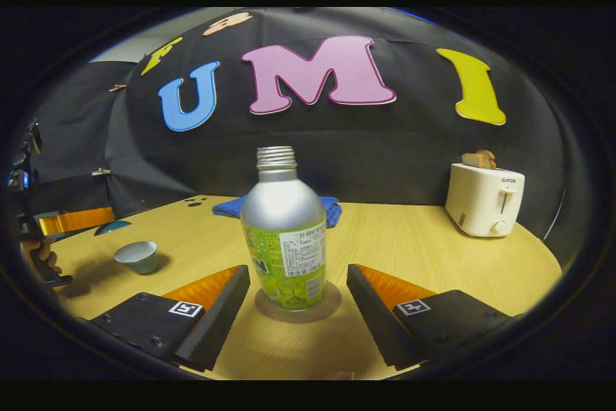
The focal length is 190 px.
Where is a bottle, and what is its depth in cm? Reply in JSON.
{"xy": [284, 213], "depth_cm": 13.5}
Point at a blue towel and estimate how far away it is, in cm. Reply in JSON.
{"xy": [230, 208], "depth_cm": 50.8}
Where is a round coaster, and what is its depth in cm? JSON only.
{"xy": [316, 313], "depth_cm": 17.2}
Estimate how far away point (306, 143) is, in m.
0.497
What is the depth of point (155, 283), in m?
0.205
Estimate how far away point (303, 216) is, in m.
0.138
